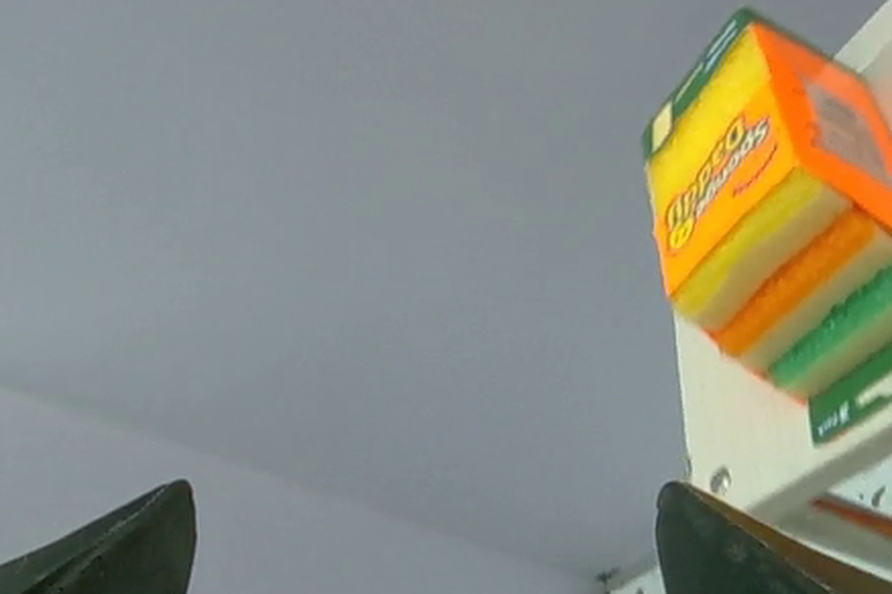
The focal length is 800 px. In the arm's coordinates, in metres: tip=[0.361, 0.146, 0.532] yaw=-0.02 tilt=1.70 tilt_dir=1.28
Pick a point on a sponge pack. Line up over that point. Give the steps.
Sponge pack: pixel (803, 253)
Going straight down, the gripper lands: below the picture
Error right in the picture ≈ 0.048 m
Error up in the picture ≈ 0.144 m
Picture right, in the arm's axes = (cos(yaw), sin(yaw)) = (cos(-0.02), sin(-0.02)) = (1.000, -0.020)
Picture up, in the arm's axes = (-sin(yaw), cos(yaw)) = (0.020, 1.000)
Move = error right * picture right + error up * picture up = 0.048 * (1.000, -0.020) + 0.144 * (0.020, 1.000) = (0.051, 0.143) m
Target = tip + move = (0.361, 0.146) + (0.051, 0.143) = (0.412, 0.289) m
Length of the move = sqrt(0.051^2 + 0.143^2) = 0.152 m
Lined up before moving (within 0.02 m)? 0.152 >= 0.02, so no
